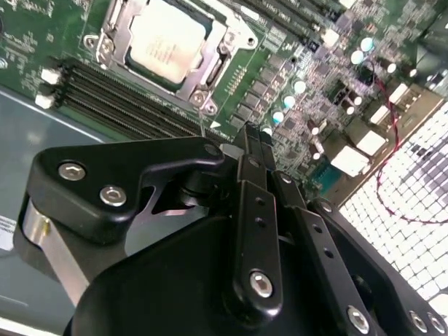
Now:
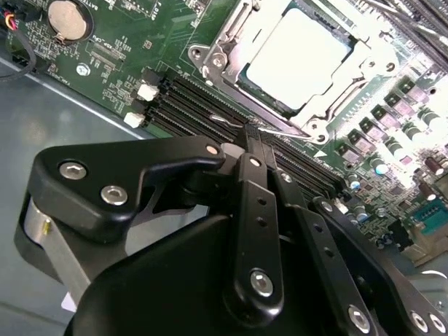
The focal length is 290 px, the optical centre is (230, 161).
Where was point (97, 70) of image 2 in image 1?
[13, 63]
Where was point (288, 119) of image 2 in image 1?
[174, 93]
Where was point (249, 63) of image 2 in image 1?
[131, 47]
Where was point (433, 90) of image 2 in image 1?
[293, 59]
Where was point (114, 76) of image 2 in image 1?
[28, 67]
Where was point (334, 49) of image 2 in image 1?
[195, 28]
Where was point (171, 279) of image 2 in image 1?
on the gripper
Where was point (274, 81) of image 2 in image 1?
[155, 60]
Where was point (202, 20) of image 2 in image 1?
[89, 14]
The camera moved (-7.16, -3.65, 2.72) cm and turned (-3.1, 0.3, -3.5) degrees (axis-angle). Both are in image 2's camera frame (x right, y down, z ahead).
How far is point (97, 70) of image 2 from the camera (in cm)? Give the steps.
Same point in image 1: (13, 63)
Lens distortion: small
Without the rotation = (13, 63) rotated by (3.1, -0.3, 3.5) degrees = (13, 31)
Disparity in x = 13 - 97 = -84 px
Pixels from centre = 13 - 230 = -217 px
Depth = (focal length × move right - pixels from centre × move ahead) / disparity = (290 × (-7.16) - (-217) × 2.72) / (-84) = (-2076.4 - (-590.24)) / (-84) = -1486.16 / (-84) = 17.7 cm
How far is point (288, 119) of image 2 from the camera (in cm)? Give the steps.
Same point in image 1: (174, 93)
Lens distortion: small
Without the rotation = (174, 93) rotated by (3.1, -0.3, 3.5) degrees = (176, 73)
Disparity in x = 176 - 288 = -112 px
Pixels from centre = 176 - 230 = -54 px
Depth = (focal length × move right - pixels from centre × move ahead) / disparity = (290 × (-7.16) - (-54) × 2.72) / (-112) = (-2076.4 - (-146.88)) / (-112) = -1929.52 / (-112) = 17.2 cm
